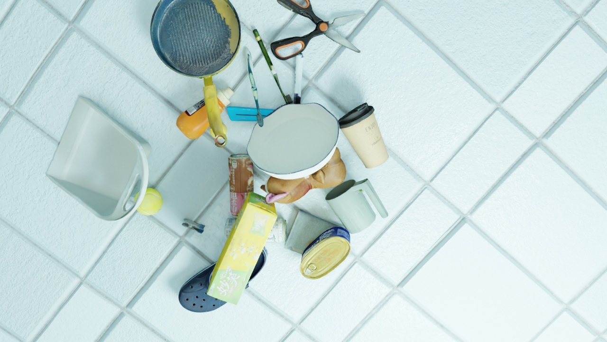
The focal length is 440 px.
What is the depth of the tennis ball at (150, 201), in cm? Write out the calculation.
Edge pixels: (156, 190), (144, 215)
Physical size ≈ 6.6 cm
Size in the image = √((156 − 144)² + (215 − 190)²) = 28 px
Distance from the camera = focal length × physical size ÷ size in the image = 440 × 6.6 ÷ 28 = 103.7 cm
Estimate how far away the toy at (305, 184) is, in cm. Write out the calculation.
Edge pixels: (265, 197), (344, 164)
Physical size ≈ 19.3 cm
Size in the image = √((344 − 265)² + (197 − 164)²) = 86 px
Distance from the camera = focal length × physical size ÷ size in the image = 440 × 19.3 ÷ 86 = 98.7 cm
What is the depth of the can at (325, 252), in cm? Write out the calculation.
Edge pixels: (301, 274), (349, 232)
Physical size ≈ 14.9 cm
Size in the image = √((349 − 301)² + (274 − 232)²) = 64 px
Distance from the camera = focal length × physical size ÷ size in the image = 440 × 14.9 ÷ 64 = 102.4 cm
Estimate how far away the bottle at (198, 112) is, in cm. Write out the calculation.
Edge pixels: (182, 133), (230, 87)
Physical size ≈ 15.1 cm
Size in the image = √((230 − 182)² + (133 − 87)²) = 66 px
Distance from the camera = focal length × physical size ÷ size in the image = 440 × 15.1 ÷ 66 = 100.7 cm
